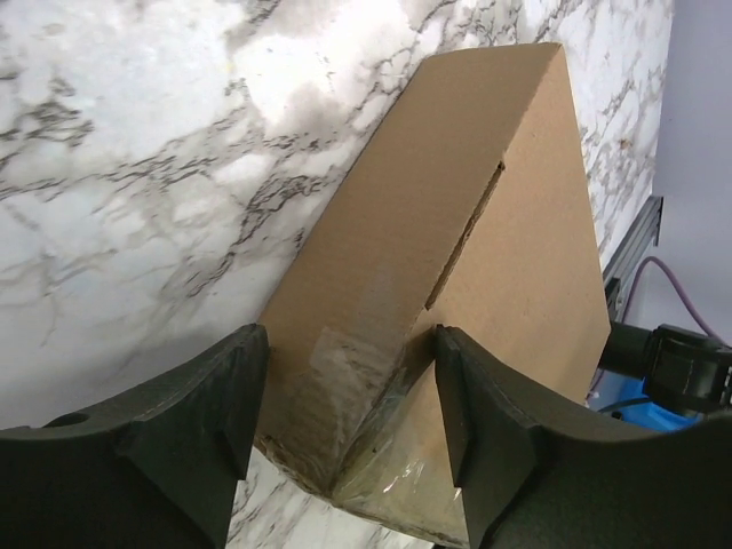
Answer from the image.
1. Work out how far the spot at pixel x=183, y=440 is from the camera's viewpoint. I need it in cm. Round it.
Estimated at 8 centimetres.
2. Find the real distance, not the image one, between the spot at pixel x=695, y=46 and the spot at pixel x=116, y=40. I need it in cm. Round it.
Around 70 centimetres, point to point.
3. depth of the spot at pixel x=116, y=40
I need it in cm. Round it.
It's about 11 centimetres away.
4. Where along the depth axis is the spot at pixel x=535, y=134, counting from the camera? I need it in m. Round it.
I'd say 0.17 metres.
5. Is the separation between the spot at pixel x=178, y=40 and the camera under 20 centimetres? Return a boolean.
true
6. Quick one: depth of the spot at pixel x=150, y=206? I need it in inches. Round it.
About 5 inches from the camera.
